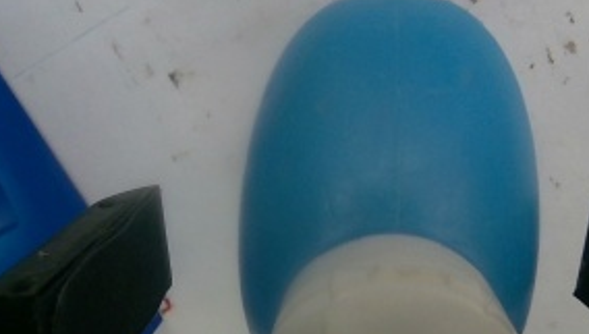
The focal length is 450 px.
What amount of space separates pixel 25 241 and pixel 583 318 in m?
0.29

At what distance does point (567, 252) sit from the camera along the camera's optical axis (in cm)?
23.4

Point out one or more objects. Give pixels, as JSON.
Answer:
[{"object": "blue bottle", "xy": [390, 144]}]

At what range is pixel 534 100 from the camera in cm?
21.5

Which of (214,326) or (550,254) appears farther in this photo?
(214,326)

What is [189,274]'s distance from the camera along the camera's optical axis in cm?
26.9

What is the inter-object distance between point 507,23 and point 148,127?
0.19 meters

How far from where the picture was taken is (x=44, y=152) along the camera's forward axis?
252mm

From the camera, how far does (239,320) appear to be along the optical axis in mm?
273

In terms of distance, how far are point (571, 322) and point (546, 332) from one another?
0.049 ft

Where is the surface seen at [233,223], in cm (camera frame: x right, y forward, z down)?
(-3.4, 25.5, 3.2)

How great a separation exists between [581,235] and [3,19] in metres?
0.32

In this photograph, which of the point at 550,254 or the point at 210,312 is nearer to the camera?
the point at 550,254

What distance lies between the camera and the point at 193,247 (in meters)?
0.26

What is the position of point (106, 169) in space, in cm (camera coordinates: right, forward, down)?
(-10.3, 25.7, 0.1)

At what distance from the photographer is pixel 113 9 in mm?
232

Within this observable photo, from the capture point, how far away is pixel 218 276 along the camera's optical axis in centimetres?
26.6

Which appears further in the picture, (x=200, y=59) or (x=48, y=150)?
(x=48, y=150)
